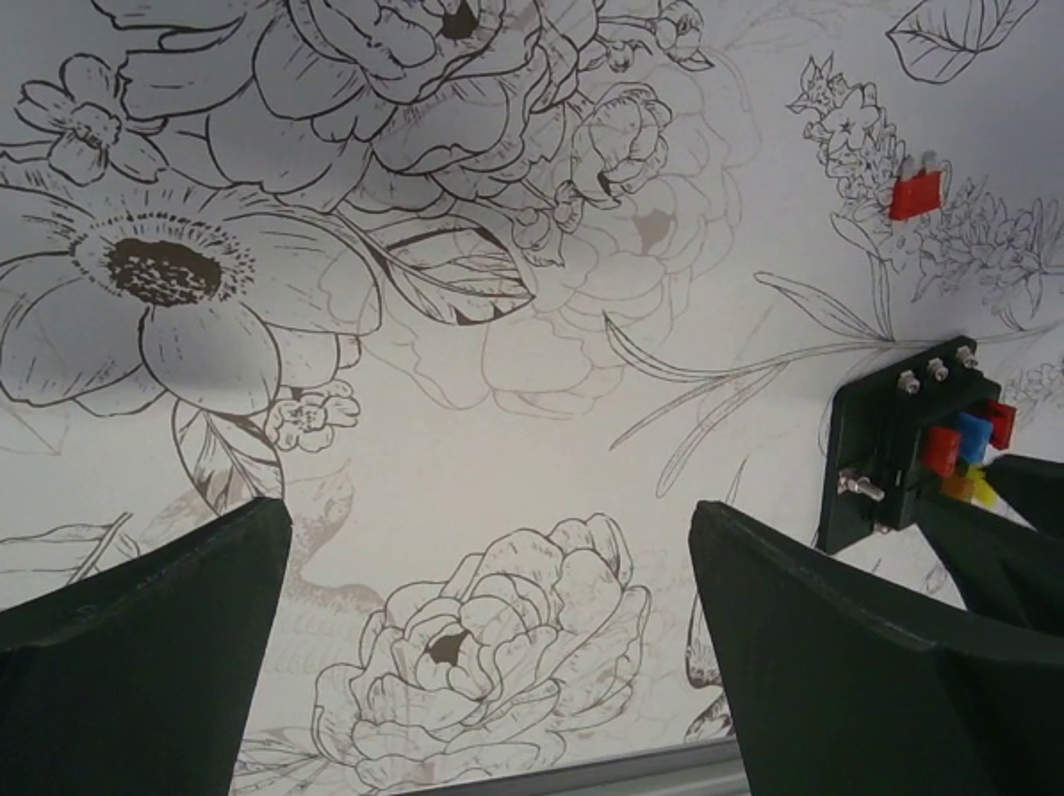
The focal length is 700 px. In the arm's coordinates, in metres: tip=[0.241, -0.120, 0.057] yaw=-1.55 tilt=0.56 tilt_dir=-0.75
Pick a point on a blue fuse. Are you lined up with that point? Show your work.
Blue fuse: pixel (975, 431)
Spot straight below the gripper: (393, 410)
Offset right in the picture ≈ 0.218 m
Offset up in the picture ≈ -0.040 m
Picture right, in the arm's axes = (cos(yaw), sin(yaw)) = (cos(-1.55), sin(-1.55)) = (0.021, -1.000)
Picture up, in the arm's axes = (-sin(yaw), cos(yaw)) = (1.000, 0.021)
Move = offset right × picture right + offset up × picture up = 0.218 × (0.021, -1.000) + (-0.040) × (1.000, 0.021) = (-0.035, -0.219) m
New position = tip + move = (0.241, -0.120) + (-0.035, -0.219) = (0.206, -0.339) m
Length of the move = √((-0.035)² + (-0.219)²) = 0.222 m
Lined up (within 0.02 m)? 0.222 ≥ 0.02, so no
